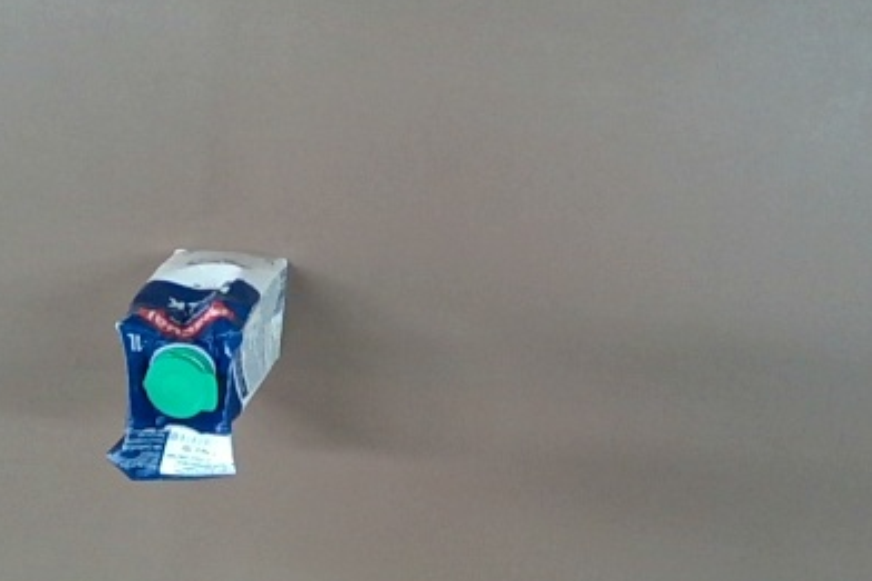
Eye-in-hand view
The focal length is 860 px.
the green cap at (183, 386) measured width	3.5 cm
